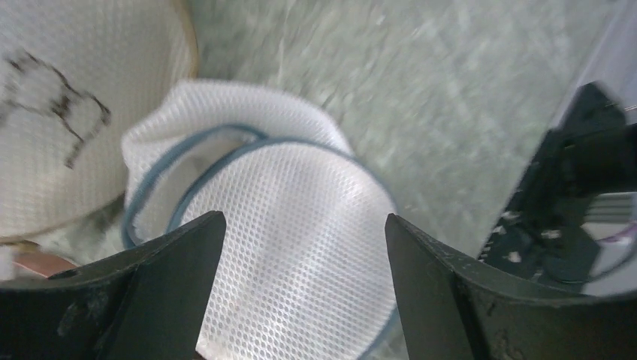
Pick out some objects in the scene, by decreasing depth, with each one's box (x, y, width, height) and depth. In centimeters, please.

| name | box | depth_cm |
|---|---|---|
| brown wooden handle | [14, 252, 63, 26] | 20.0 |
| beige fabric | [0, 0, 197, 241] | 15.5 |

